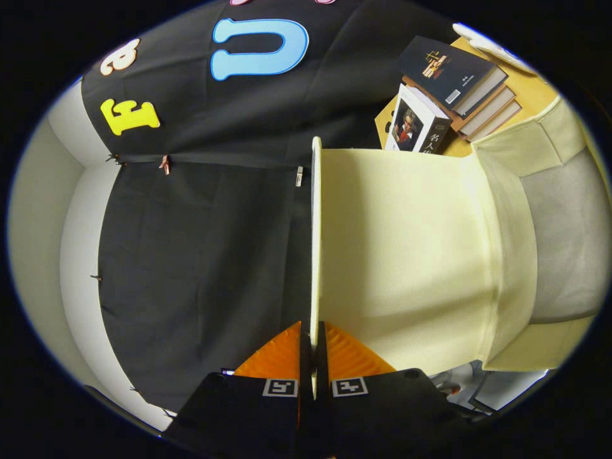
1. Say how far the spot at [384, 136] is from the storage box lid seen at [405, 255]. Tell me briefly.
Around 68.5 cm.
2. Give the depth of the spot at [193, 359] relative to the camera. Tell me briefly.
Looks like 68.5 cm.
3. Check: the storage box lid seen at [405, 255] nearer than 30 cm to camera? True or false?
True
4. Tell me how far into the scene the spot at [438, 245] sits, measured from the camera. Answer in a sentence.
It's roughly 17.1 cm from the lens.
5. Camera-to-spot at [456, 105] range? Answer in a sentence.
Its depth is about 20.2 cm.
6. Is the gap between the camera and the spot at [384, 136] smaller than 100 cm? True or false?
True
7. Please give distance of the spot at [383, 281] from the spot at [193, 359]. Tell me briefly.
Approximately 101.8 cm.
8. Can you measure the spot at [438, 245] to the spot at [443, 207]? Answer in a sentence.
I'd say 4.5 cm.
